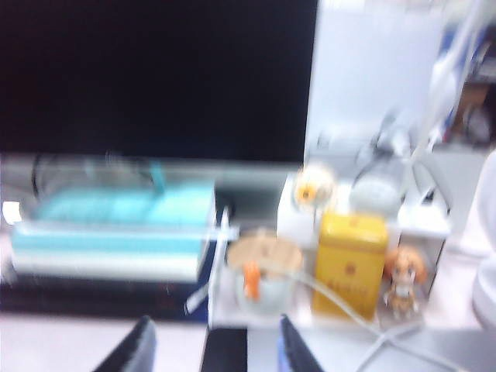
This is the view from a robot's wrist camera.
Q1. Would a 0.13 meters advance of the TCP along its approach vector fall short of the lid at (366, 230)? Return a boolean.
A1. True

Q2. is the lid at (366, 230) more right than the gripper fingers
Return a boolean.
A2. True

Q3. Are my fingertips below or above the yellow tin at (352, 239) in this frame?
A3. Below

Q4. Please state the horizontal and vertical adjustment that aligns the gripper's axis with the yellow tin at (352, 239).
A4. Right 0.129 meters, down 0.210 meters

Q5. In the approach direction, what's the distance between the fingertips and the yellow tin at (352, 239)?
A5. 0.284 meters

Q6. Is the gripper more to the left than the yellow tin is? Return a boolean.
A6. True

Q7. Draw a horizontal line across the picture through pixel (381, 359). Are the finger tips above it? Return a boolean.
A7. True

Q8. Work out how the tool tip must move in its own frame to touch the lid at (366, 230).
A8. Right 0.149 meters, down 0.206 meters, forward 0.297 meters

